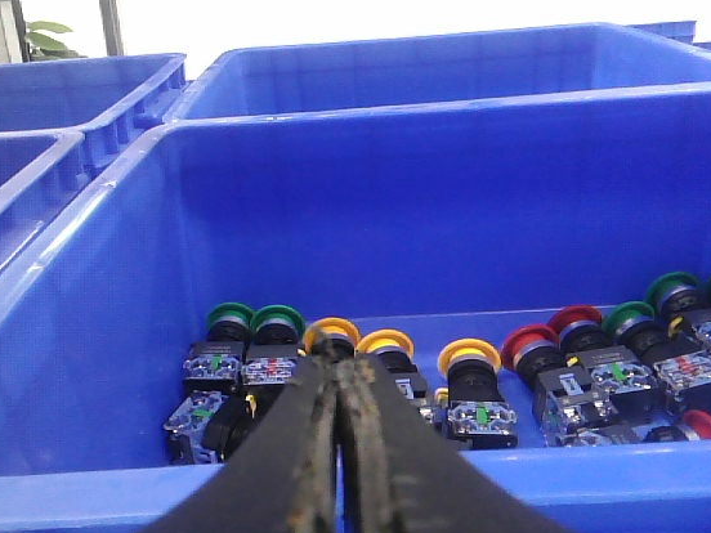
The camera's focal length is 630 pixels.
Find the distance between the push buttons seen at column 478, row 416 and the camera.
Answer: 0.349 m.
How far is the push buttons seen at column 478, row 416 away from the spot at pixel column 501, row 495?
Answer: The distance is about 0.284 m.
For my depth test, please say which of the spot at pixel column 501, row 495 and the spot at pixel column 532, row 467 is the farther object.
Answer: The farther one is the spot at pixel column 532, row 467.
